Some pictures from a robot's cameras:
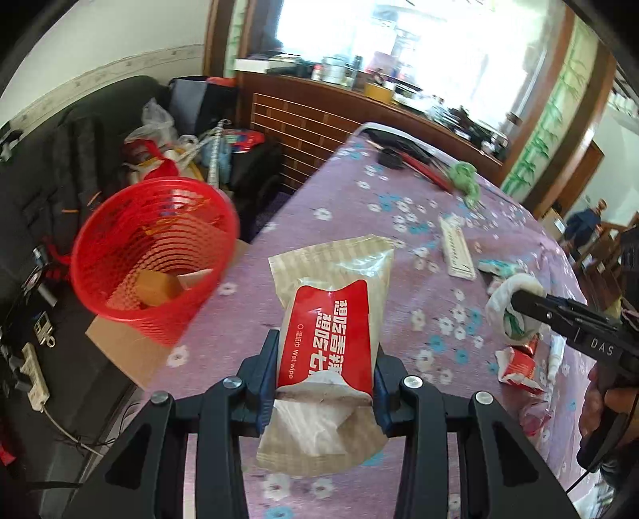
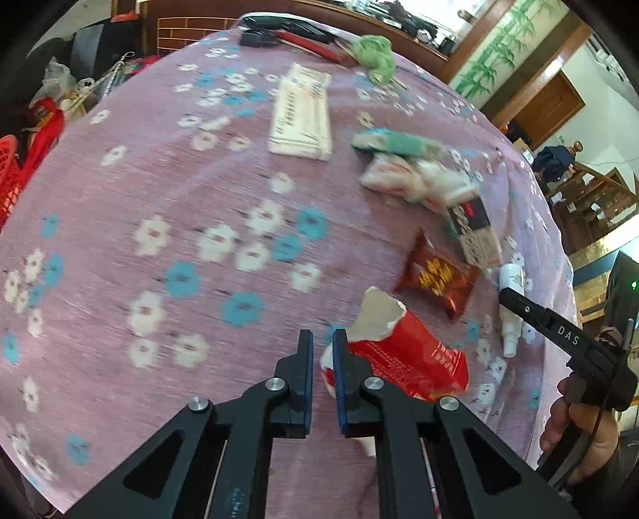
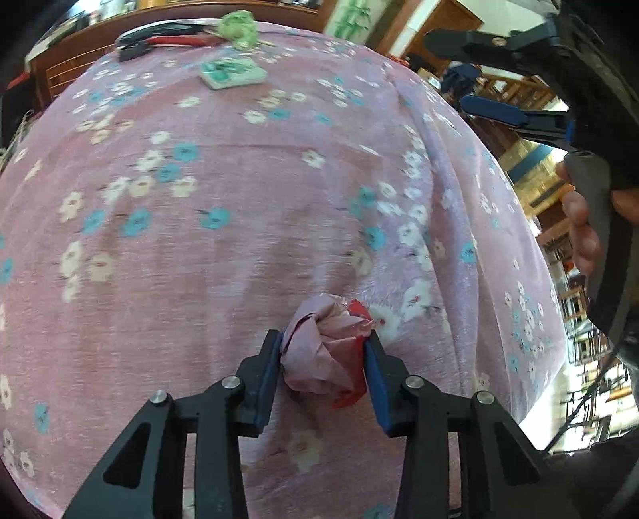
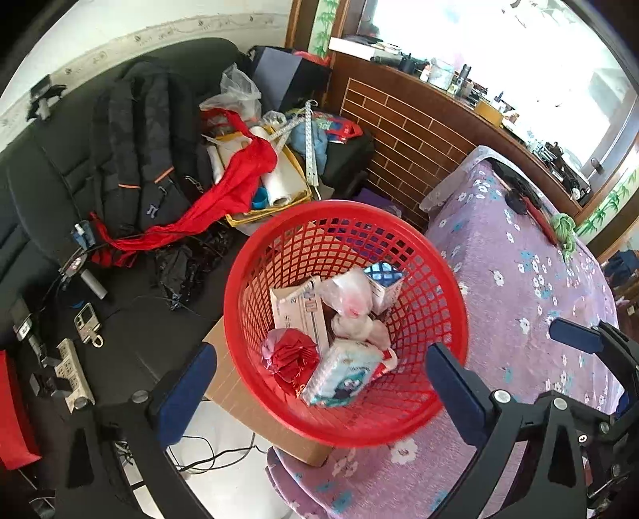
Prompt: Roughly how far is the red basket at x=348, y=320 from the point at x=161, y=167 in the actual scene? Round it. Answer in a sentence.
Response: distance from the red basket at x=348, y=320 to the point at x=161, y=167 is roughly 54 cm

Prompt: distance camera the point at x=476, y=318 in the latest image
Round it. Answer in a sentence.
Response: The point at x=476, y=318 in the latest image is at a depth of 24 cm.

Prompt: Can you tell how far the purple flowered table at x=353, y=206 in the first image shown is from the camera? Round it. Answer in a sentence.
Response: Measured from the camera, the purple flowered table at x=353, y=206 in the first image shown is 37 cm away.

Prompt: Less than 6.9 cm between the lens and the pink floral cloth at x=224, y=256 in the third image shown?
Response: nope

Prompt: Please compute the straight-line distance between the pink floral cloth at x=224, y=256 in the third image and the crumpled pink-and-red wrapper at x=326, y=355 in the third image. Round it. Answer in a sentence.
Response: The segment joining the pink floral cloth at x=224, y=256 in the third image and the crumpled pink-and-red wrapper at x=326, y=355 in the third image has a length of 9 cm.

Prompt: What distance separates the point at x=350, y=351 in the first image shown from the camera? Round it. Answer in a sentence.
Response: The point at x=350, y=351 in the first image shown has a depth from the camera of 10 cm.

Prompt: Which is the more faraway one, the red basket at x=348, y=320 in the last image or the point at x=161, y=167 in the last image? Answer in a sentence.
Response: Of the red basket at x=348, y=320 in the last image and the point at x=161, y=167 in the last image, the more remote from the camera is the point at x=161, y=167 in the last image.

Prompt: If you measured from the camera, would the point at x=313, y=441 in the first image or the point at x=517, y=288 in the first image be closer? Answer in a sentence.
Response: Of the point at x=313, y=441 in the first image and the point at x=517, y=288 in the first image, the lower depth value goes to the point at x=313, y=441 in the first image.

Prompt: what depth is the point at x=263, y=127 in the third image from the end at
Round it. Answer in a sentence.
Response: Looking through the camera, the point at x=263, y=127 in the third image from the end is about 19 cm away.

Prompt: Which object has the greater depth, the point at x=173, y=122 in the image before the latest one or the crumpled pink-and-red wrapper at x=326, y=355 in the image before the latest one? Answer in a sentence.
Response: Of the point at x=173, y=122 in the image before the latest one and the crumpled pink-and-red wrapper at x=326, y=355 in the image before the latest one, the more remote from the camera is the point at x=173, y=122 in the image before the latest one.

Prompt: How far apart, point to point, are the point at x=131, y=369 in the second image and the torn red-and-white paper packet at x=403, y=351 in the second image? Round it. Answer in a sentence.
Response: The real-world distance between the point at x=131, y=369 in the second image and the torn red-and-white paper packet at x=403, y=351 in the second image is approximately 15 cm.

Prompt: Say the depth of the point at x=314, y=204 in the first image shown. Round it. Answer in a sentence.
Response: Looking through the camera, the point at x=314, y=204 in the first image shown is about 35 cm away.

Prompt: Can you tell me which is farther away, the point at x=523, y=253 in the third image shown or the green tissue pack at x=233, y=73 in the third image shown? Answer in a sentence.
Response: Of the point at x=523, y=253 in the third image shown and the green tissue pack at x=233, y=73 in the third image shown, the one with the larger depth is the point at x=523, y=253 in the third image shown.

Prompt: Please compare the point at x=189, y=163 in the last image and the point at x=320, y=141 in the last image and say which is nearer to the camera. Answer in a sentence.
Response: In the depth comparison of the point at x=189, y=163 in the last image and the point at x=320, y=141 in the last image, the closer one is the point at x=189, y=163 in the last image.

